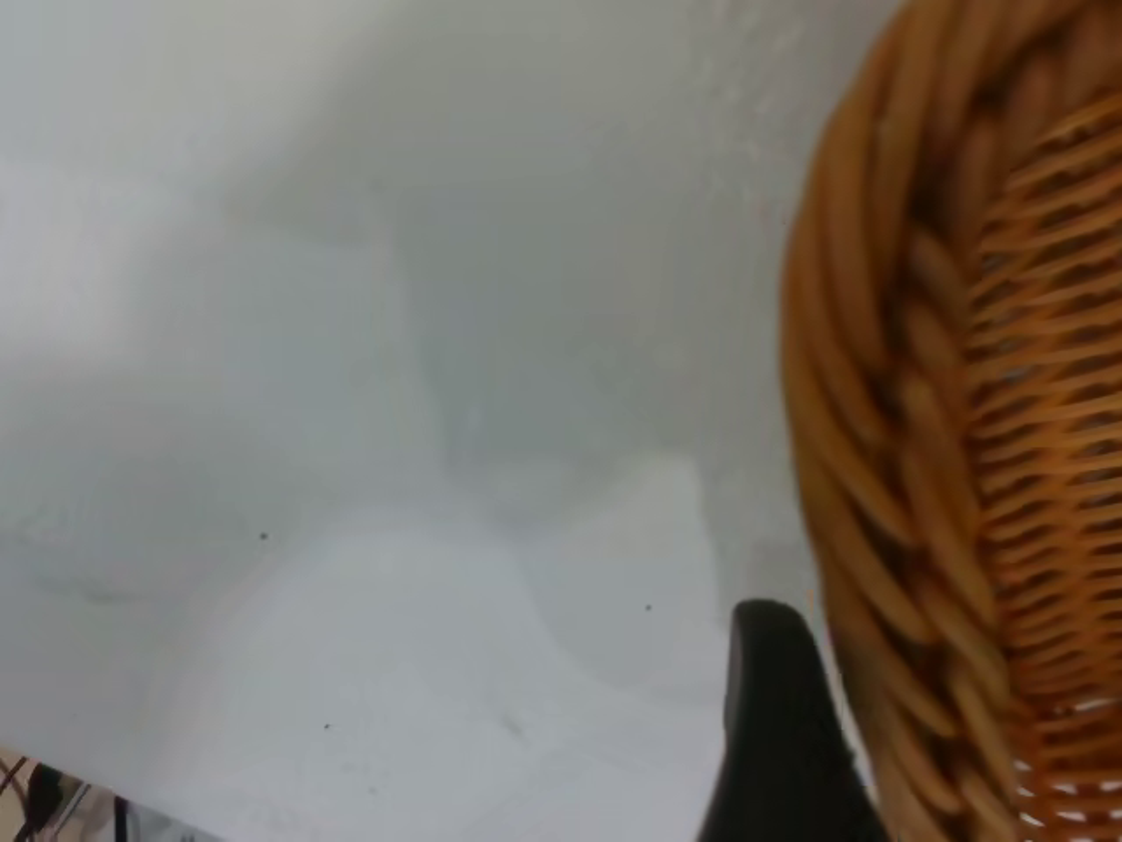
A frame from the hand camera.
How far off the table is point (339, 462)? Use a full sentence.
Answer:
Relative to the table, the height of point (339, 462) is 0.0 centimeters.
